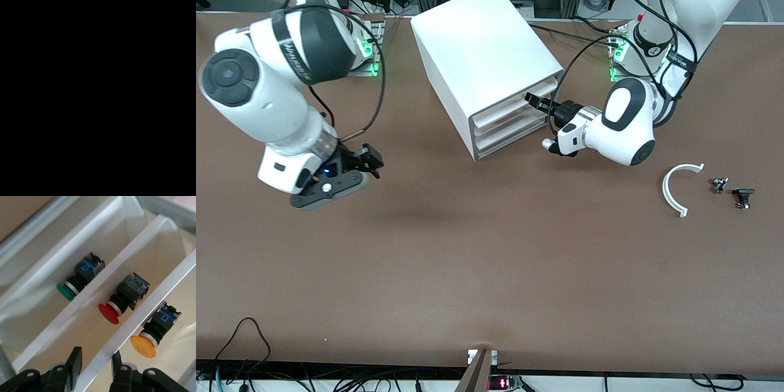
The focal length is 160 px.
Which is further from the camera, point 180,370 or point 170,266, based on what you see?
point 170,266

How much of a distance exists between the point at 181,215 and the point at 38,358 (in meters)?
0.231

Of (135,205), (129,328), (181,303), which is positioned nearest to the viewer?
(129,328)

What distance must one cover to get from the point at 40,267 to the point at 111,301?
4.17 inches

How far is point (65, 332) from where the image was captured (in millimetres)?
194

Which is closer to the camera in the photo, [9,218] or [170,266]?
[9,218]

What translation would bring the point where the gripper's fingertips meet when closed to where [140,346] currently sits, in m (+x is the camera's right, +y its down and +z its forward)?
(0.063, 0.011, 0.058)

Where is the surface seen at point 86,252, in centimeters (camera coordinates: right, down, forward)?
(-1.6, -6.2, 23.8)

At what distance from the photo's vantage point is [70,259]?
22.2 cm

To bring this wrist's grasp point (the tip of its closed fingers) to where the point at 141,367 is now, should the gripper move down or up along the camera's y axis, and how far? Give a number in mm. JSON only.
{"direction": "down", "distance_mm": 96}

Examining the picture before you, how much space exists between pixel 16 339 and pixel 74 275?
0.389 ft

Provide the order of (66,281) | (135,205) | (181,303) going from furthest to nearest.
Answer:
(181,303) > (66,281) > (135,205)

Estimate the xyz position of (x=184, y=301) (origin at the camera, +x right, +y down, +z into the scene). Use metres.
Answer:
(0.164, 0.015, 0.290)

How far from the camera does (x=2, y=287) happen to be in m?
0.245

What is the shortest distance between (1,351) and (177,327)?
330 mm

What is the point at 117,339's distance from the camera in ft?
0.478

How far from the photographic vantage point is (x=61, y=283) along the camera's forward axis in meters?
0.247

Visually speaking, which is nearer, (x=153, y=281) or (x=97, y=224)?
(x=97, y=224)

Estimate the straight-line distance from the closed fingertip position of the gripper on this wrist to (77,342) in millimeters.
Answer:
96

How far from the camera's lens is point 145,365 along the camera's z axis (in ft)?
1.084

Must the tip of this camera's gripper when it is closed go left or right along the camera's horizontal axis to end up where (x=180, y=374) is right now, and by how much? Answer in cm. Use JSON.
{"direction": "right", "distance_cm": 8.5}

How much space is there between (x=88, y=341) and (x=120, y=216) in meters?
0.210

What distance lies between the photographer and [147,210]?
20.8cm

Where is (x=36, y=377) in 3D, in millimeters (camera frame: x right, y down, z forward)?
(-42, 57, 109)

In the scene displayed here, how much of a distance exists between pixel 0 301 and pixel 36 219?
129 millimetres

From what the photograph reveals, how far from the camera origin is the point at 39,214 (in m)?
0.238

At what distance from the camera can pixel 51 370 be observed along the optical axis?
11.6cm
